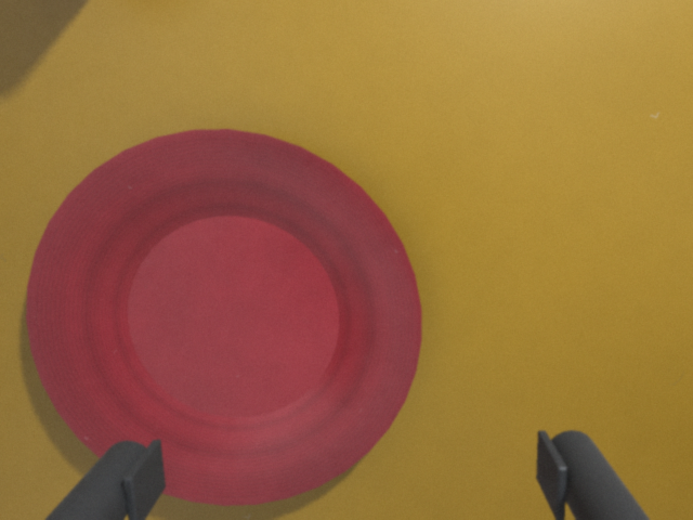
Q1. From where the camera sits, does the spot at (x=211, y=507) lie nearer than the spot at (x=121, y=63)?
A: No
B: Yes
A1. A

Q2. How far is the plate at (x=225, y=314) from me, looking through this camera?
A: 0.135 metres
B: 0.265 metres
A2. B

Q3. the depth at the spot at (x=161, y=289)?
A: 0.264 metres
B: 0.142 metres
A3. A

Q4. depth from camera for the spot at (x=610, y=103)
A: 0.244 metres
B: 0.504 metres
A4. A

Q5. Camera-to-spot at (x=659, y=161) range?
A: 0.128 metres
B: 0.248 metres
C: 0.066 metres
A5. B

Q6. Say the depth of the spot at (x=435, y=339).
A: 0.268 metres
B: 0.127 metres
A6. A

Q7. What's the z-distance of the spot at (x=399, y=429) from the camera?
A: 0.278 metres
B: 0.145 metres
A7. A

